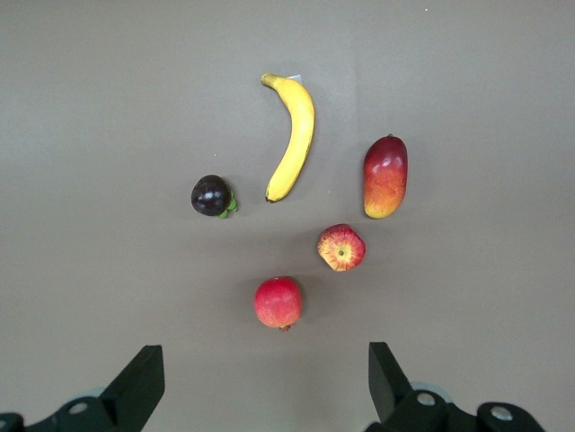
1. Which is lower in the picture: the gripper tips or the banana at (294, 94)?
In the picture, the gripper tips appear lower than the banana at (294, 94).
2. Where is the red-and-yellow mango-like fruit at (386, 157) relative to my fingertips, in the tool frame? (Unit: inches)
The gripper should go 5.7in right, 4.8in up and 13.1in forward.
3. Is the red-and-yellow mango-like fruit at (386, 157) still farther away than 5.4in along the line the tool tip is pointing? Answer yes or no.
Yes
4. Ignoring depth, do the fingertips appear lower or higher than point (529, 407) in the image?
The fingertips are higher in the image.
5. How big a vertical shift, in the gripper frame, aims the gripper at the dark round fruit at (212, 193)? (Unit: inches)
Around 2.8in up, I think.
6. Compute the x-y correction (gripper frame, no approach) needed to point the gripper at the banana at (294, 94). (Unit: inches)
The alignment correction needed for the banana at (294, 94) in the gripper's frame is 0.6in right and 8.3in up.
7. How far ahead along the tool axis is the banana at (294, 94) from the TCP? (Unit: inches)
It's 14.0in.
